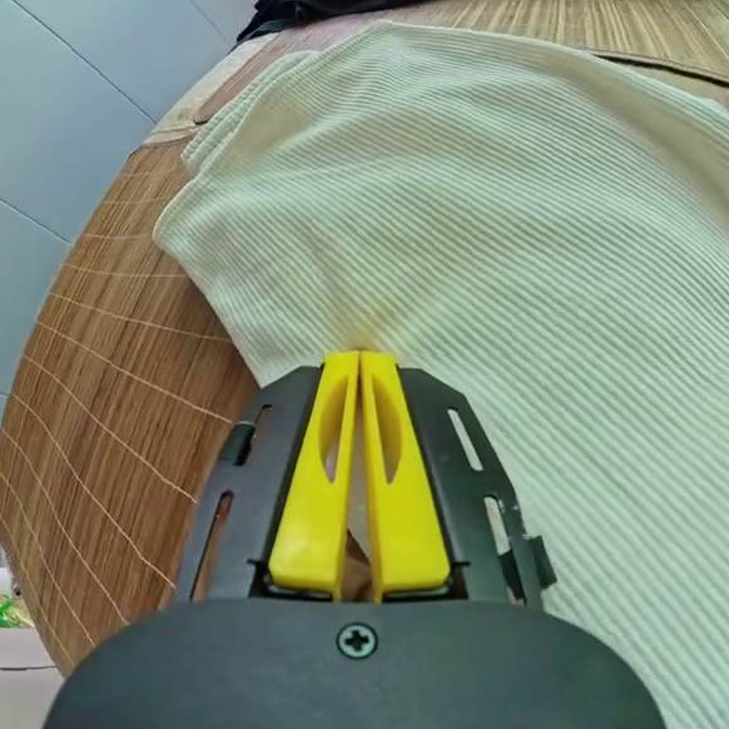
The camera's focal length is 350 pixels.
| which nearer pixel (138, 84) vs pixel (153, 283) | pixel (153, 283) |
| real distance pixel (153, 283) to pixel (48, 425) (cm) | 38.1 |
| pixel (174, 388) vs pixel (92, 133) closest | pixel (174, 388) |
| pixel (48, 425) depth (from camera) (cm) | 53.0 |
| range to pixel (140, 530) (cm) | 33.3 |
| pixel (194, 383) distance from viewpoint (cm) | 37.8 |
| Euclidean pixel (194, 383)–pixel (140, 530) (cm) | 18.6 |
